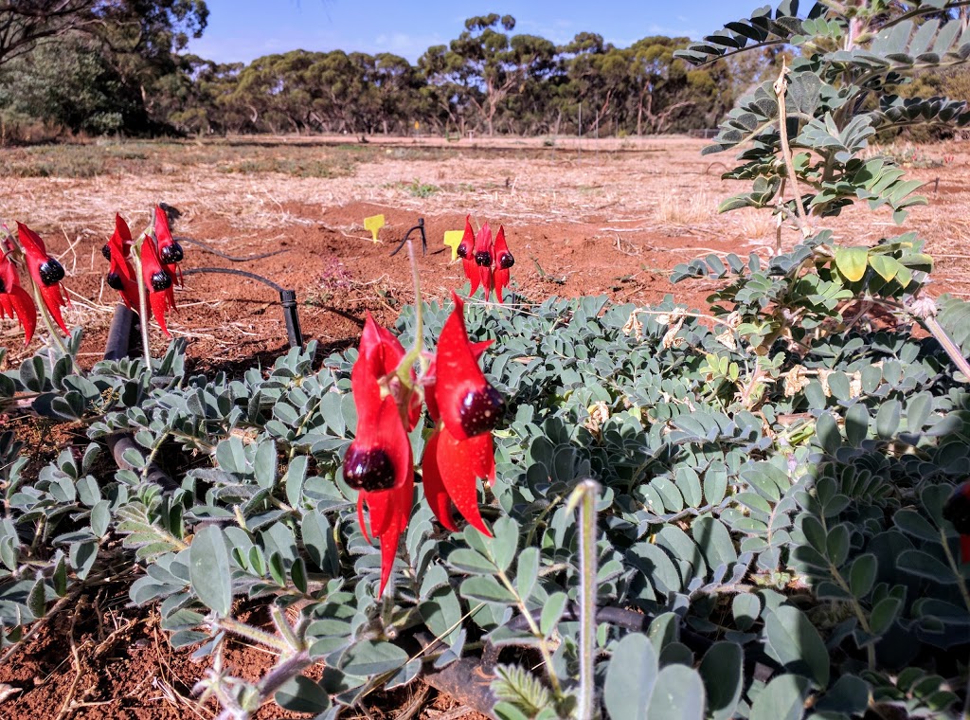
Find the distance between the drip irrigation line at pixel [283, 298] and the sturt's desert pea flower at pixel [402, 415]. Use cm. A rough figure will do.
44 cm.

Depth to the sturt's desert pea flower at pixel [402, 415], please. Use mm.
279 mm.

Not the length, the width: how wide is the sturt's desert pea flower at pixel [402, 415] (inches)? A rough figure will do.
2 in.

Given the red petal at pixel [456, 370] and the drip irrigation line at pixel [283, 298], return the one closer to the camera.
The red petal.

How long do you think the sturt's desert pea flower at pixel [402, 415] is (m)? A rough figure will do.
0.11 m.

